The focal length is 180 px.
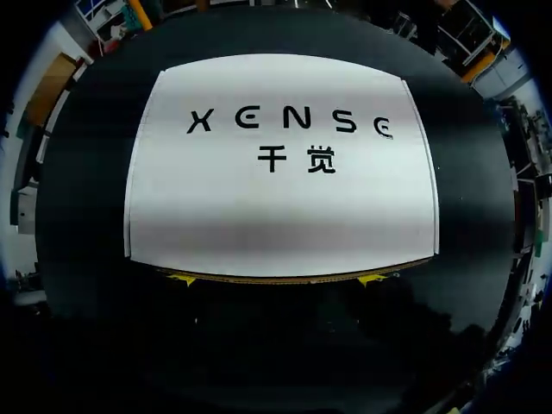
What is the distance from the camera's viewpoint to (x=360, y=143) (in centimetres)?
8.0

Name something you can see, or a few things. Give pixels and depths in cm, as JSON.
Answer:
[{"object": "box", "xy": [279, 207], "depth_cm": 7.6}]

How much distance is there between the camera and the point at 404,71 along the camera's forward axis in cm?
15.0

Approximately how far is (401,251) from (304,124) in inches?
3.15

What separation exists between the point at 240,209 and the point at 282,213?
0.018 metres

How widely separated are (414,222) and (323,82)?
0.302ft

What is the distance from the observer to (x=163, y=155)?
0.249 ft

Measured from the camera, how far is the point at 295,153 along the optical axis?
78 mm

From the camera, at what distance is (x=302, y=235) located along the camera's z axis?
74 mm

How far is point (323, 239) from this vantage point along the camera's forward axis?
75 mm

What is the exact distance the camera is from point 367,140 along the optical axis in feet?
0.265

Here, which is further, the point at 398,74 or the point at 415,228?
the point at 398,74

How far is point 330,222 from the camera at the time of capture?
76 mm

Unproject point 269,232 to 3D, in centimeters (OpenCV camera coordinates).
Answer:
(-0.3, 1.2, 7.4)

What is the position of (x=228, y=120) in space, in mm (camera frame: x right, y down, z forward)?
(-23, -40, 79)

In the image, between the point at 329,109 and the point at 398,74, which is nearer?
the point at 329,109
